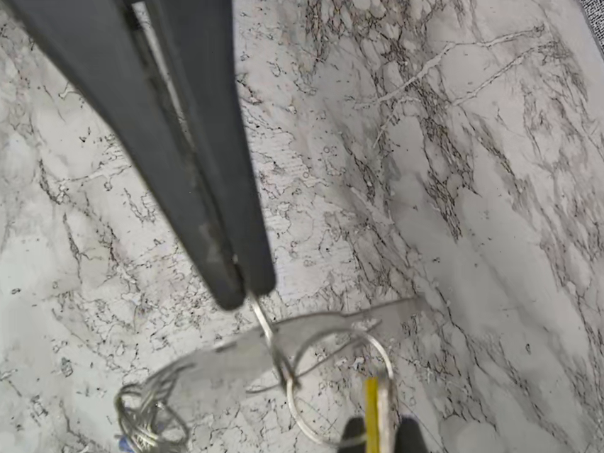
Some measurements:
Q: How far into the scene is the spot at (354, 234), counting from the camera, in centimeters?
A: 41.1 centimeters
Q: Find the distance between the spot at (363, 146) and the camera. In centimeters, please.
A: 43.6 centimeters
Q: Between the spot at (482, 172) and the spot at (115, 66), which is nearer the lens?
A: the spot at (115, 66)
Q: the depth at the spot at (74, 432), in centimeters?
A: 33.6 centimeters
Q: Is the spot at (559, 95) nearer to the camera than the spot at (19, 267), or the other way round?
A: the spot at (19, 267)
